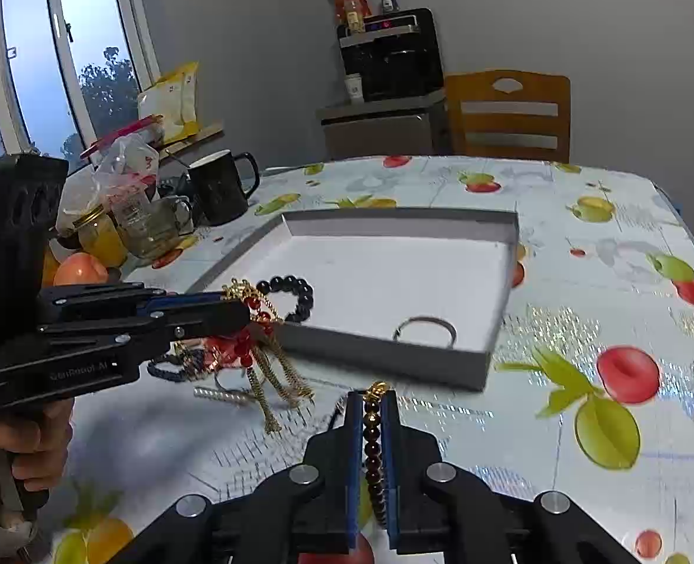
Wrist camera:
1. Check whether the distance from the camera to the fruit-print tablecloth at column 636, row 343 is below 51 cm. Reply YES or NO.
YES
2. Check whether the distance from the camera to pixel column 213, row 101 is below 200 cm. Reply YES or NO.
YES
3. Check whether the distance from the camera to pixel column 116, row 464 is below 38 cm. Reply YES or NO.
YES
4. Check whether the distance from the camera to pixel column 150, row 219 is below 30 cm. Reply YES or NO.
NO
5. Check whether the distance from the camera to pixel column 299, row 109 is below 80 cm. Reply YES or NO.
NO
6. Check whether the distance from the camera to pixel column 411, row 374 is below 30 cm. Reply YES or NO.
YES
